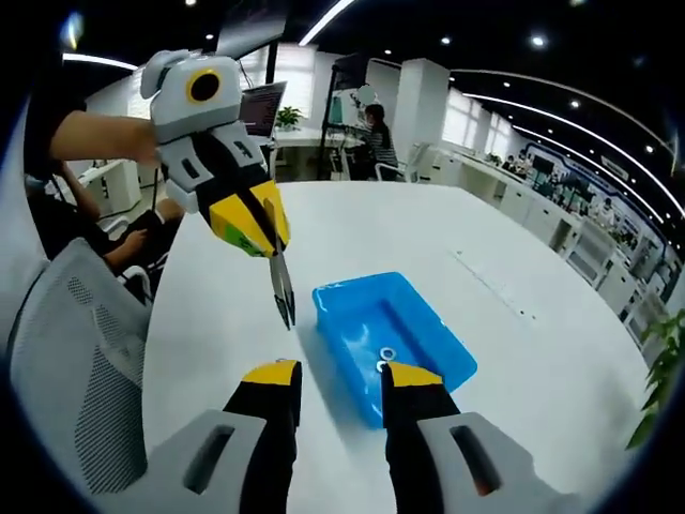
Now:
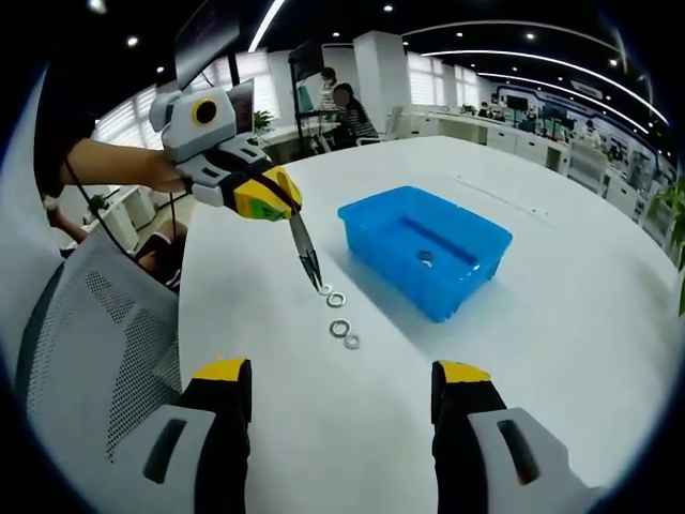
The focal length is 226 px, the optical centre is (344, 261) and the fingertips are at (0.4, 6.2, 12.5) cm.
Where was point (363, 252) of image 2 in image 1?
[328, 334]
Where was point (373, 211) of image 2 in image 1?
[349, 296]
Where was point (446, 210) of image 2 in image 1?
[425, 316]
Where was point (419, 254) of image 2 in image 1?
[381, 353]
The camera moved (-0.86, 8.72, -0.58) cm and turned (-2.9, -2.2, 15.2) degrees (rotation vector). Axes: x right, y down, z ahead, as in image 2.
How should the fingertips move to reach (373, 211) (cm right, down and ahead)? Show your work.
Same point in image 1: (349, 296)
Lens distortion: small
Corrected for the turn = (349, 296) rotated by (2.9, 2.2, -15.2) degrees = (365, 281)
Disparity in y = 281 − 211 = 70 px
Pixels from centre = 281 − 261 = 20 px
Depth = (focal length × move down − pixels from centre × move ahead) ÷ disparity = (226 × 8.72 − 20 × (-0.58)) ÷ 70 = (1970.72 − (-11.6)) ÷ 70 = 1982.32 ÷ 70 = 28.3 cm
Right of the camera = (x − centre x) × depth ÷ focal length = (373 − 344) × 28.3 ÷ 226 = 3.6 cm
Down from the camera = (y − centre y) × depth ÷ focal length = (211 − 261) × 28.3 ÷ 226 = -6.3 cm
Offset = (right, down, depth) − fingertips = (3.6, -6.3, 28.3) − (0.4, 6.2, 12.5) = (3.2, -12.5, 15.8) cm
Between the fingers? no
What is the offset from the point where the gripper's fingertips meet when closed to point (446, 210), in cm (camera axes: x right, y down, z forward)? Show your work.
Same point in image 1: (425, 316)
Lens distortion: too large to triangulate
Depth by eye ≈ 25.6 cm
Right of the camera ≈ 12.8 cm
Down from the camera ≈ -6.3 cm
Offset = (right, down, depth) − fingertips = (12.8, -6.3, 25.6) − (0.4, 6.2, 12.5) = (12.4, -12.5, 13.1) cm
Between the fingers? no
